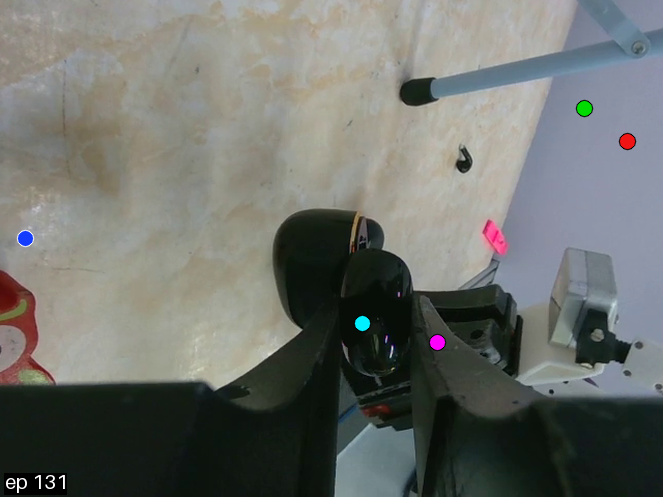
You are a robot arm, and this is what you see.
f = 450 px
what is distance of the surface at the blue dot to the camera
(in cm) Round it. Roughly 16 cm.
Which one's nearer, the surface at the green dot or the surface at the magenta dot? The surface at the magenta dot is closer.
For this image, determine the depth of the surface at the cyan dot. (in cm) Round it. It's 13 cm away.
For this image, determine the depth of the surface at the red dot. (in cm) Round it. 71 cm from the camera.
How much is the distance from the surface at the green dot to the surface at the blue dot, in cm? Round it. Around 83 cm, point to point.
